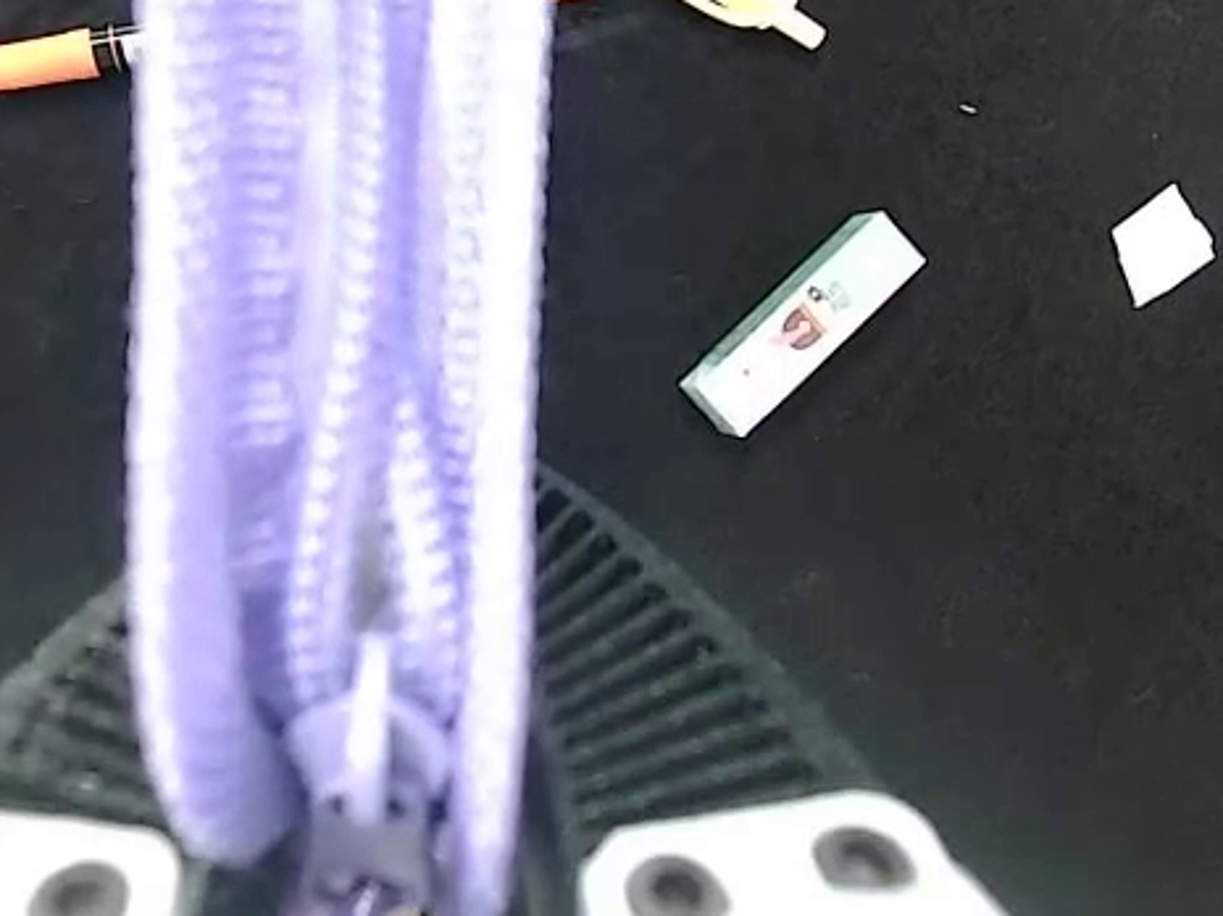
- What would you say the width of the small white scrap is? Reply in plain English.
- About 0.024 metres.
